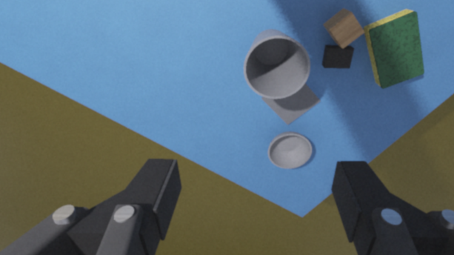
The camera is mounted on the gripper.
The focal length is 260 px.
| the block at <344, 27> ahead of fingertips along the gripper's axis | 0.302m |
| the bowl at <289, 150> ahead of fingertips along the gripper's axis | 0.334m |
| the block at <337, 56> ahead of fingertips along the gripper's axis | 0.321m |
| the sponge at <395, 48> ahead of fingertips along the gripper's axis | 0.315m |
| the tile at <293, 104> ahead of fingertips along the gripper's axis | 0.334m |
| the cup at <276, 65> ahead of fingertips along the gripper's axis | 0.327m |
